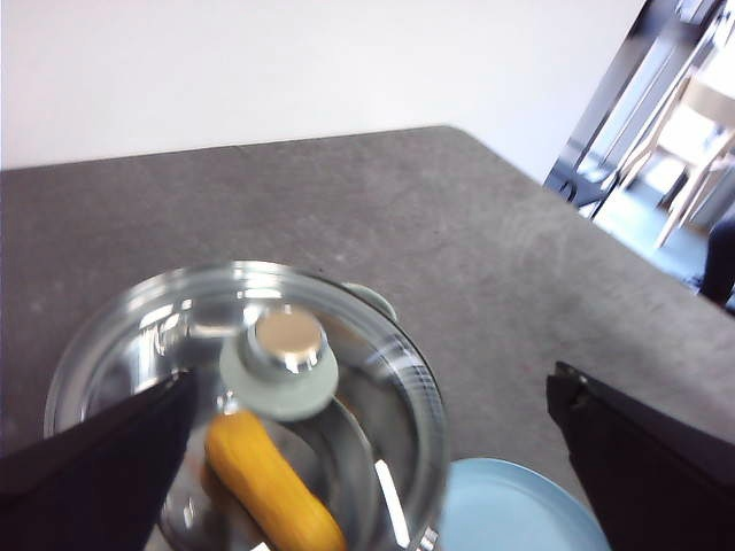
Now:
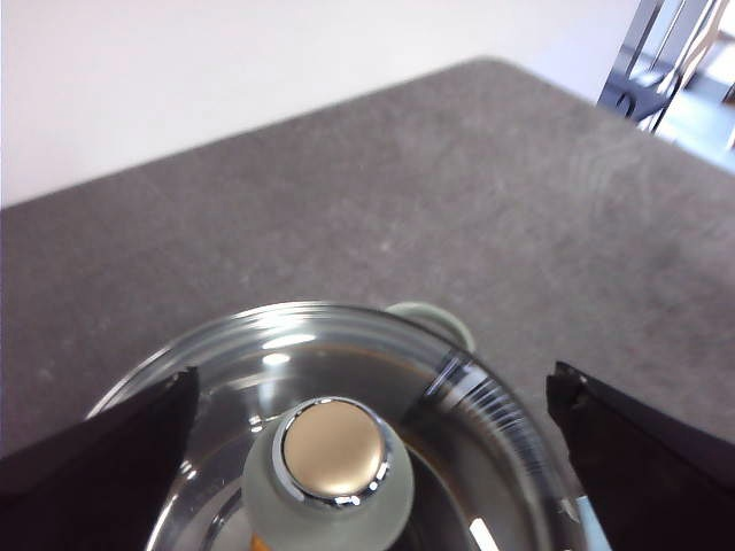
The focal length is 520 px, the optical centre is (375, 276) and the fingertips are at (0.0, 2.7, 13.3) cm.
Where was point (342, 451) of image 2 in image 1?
[294, 340]
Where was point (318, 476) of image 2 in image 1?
[277, 349]
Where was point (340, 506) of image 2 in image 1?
[286, 371]
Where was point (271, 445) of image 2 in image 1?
[247, 332]
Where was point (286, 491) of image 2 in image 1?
[255, 358]
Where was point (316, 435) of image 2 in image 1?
[278, 330]
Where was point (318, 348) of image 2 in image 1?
[282, 302]
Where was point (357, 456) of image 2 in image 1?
[303, 344]
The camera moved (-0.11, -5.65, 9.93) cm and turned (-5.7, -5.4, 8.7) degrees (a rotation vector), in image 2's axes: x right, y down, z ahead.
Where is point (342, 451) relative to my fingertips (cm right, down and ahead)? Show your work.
Match in image 1: (294, 340)
Lens distortion: small
With the camera's turn undone = (294, 340) rotated by (5.7, 5.4, -8.7) degrees = (350, 295)
Parallax in y = 295 - 451 = -156 px
Pixels from centre = 295 - 276 = 19 px
Depth = (focal length · move down - pixels from centre · move ahead) / parallax = (520 · (-5.65) - 19 · 9.93) / (-156) = (-2938 - 188.67) / (-156) = -3126.67 / (-156) = 20.0 cm
Right of the camera = (x - centre x) · depth / focal length = (342 - 375) · 20.0 / 520 = -1.3 cm
Down from the camera = (y - centre y) · depth / focal length = (451 - 276) · 20.0 / 520 = 6.7 cm
Offset = (right, down, depth) - fingertips = (-1.3, 6.7, 20.0) - (0.0, 2.7, 13.3) = (-1.3, 4.0, 6.7) cm
Between the fingers? no
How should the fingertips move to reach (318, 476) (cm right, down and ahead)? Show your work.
Match in image 1: (277, 349)
Lens distortion: small
With the camera's turn undone = (277, 349) rotated by (5.7, 5.4, -8.7) degrees = (336, 306)
Parallax in y = 306 - 476 = -170 px
Pixels from centre = 306 - 276 = 30 px
Depth = (focal length · move down - pixels from centre · move ahead) / parallax = (520 · (-5.65) - 30 · 9.93) / (-170) = (-2938 - 297.9) / (-170) = -3235.9 / (-170) = 19.0 cm
Right of the camera = (x - centre x) · depth / focal length = (318 - 375) · 19.0 / 520 = -2.1 cm
Down from the camera = (y - centre y) · depth / focal length = (476 - 276) · 19.0 / 520 = 7.3 cm
Offset = (right, down, depth) - fingertips = (-2.1, 7.3, 19.0) - (0.0, 2.7, 13.3) = (-2.1, 4.6, 5.7) cm
Between the fingers? no
